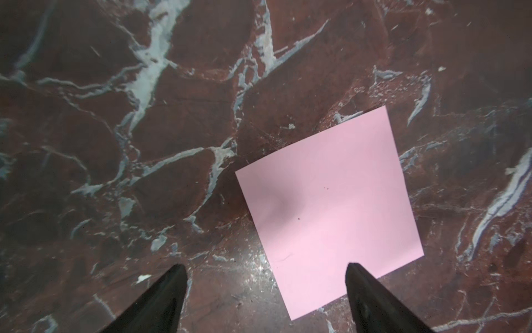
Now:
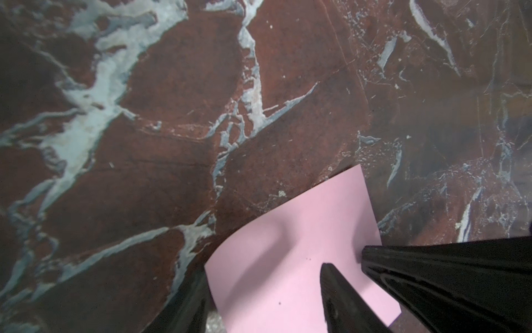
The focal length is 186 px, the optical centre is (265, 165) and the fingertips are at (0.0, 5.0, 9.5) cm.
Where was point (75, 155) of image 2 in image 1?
[144, 96]
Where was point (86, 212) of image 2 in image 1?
[152, 133]
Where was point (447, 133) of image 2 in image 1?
[504, 62]
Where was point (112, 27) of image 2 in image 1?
out of view
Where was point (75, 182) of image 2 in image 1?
[145, 113]
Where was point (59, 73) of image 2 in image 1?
[130, 39]
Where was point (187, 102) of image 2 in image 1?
[211, 51]
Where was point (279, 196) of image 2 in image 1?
[289, 128]
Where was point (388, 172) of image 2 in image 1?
[410, 108]
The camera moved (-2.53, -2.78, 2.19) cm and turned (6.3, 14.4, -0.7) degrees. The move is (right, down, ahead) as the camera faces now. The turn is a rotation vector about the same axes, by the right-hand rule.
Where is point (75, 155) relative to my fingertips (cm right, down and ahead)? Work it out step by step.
Same point in image 1: (144, 96)
Lens distortion: small
With the camera's turn undone = (144, 96) rotated by (-6.3, -14.4, 0.7) degrees = (71, 104)
Parallax in y = 104 - 155 = -51 px
Pixels from centre = 104 - 165 = -61 px
Depth = (focal length * move down - pixels from centre * move ahead) / parallax = (186 * (-2.78) - (-61) * 2.19) / (-51) = (-517.08 - (-133.59)) / (-51) = -383.49 / (-51) = 7.5 cm
Right of the camera = (x - centre x) * depth / focal length = (75 - 265) * 7.5 / 186 = -7.7 cm
Down from the camera = (y - centre y) * depth / focal length = (155 - 165) * 7.5 / 186 = -0.4 cm
From the fingertips = (right, down, depth) - fingertips = (-7.7, -0.4, 7.5) - (0.0, 5.0, 9.5) = (-7.7, -5.4, -2.0) cm
Is that point where the fingertips would close? no
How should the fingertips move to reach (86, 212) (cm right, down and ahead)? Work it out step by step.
Same point in image 1: (152, 133)
Lens distortion: small, but non-square pixels can throw off triangulation
Depth by eye ≈ 8.2 cm
Right of the camera ≈ -8.0 cm
Down from the camera ≈ 1.9 cm
From the fingertips = (right, down, depth) - fingertips = (-8.0, 1.9, 8.2) - (0.0, 5.0, 9.5) = (-8.0, -3.1, -1.3) cm
Is that point where the fingertips would close? no
